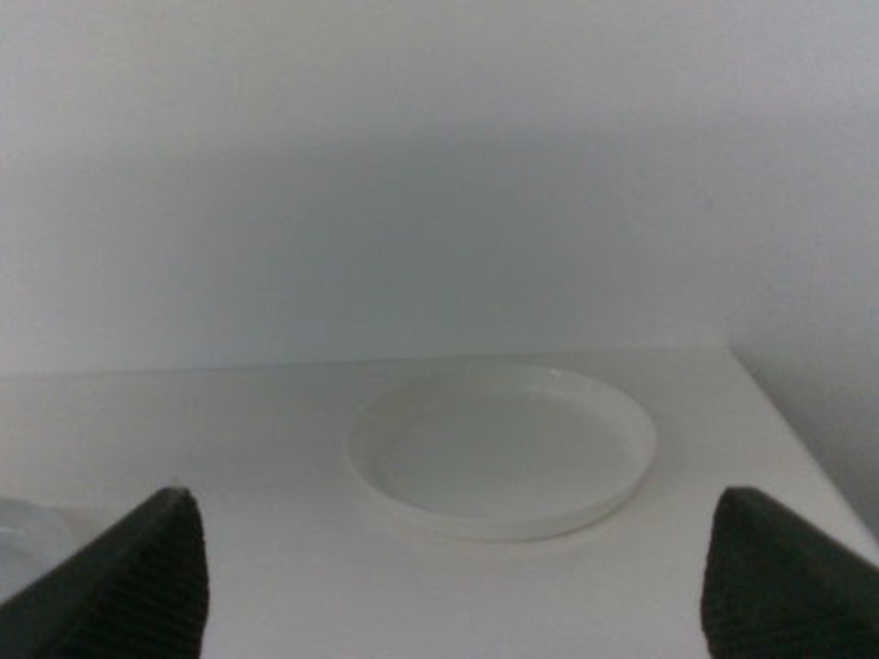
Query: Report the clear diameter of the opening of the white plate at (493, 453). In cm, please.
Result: 17 cm
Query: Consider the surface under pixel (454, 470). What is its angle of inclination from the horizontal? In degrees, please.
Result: 0°
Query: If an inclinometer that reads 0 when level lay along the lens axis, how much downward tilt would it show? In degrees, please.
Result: 22°
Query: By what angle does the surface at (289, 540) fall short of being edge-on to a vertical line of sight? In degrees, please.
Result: 90°
